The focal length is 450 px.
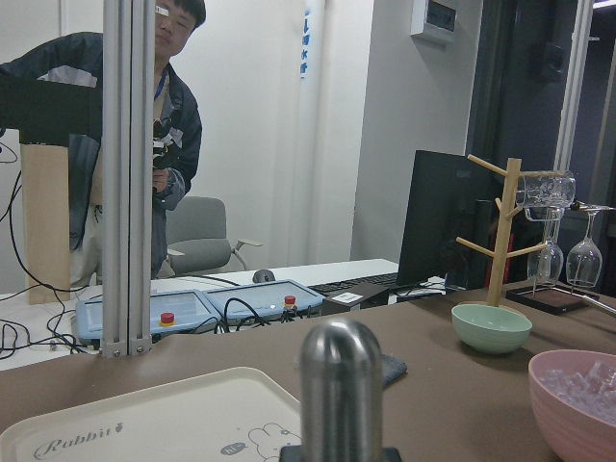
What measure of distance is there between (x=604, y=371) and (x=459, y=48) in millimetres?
2693

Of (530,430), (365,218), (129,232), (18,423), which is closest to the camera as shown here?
(18,423)

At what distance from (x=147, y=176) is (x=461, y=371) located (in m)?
0.555

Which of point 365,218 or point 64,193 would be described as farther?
point 365,218

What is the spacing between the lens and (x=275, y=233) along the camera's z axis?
3.061m

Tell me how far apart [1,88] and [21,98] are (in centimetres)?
4.4

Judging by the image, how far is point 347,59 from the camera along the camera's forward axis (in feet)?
8.374

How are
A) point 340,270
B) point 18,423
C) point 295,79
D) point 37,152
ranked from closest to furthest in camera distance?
point 18,423 → point 37,152 → point 340,270 → point 295,79

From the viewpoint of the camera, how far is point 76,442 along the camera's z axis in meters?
0.463

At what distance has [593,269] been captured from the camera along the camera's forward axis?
1085 mm

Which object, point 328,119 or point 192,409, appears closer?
point 192,409

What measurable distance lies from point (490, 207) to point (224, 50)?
2068 mm

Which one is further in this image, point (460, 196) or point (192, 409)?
point (460, 196)

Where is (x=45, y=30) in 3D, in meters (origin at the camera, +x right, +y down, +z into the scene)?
(-1.311, -1.015, 2.221)

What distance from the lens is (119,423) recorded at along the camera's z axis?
1.639 feet

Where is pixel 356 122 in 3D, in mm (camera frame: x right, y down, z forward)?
(270, -623, 2513)

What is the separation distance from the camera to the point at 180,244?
8.349ft

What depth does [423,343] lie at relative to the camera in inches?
31.32

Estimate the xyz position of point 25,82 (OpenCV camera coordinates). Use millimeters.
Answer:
(-663, -355, 1044)

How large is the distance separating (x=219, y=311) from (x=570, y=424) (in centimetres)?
80.1

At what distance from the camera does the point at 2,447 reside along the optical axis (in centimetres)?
43.6

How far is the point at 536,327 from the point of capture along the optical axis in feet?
3.016

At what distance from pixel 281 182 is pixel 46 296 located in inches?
77.80
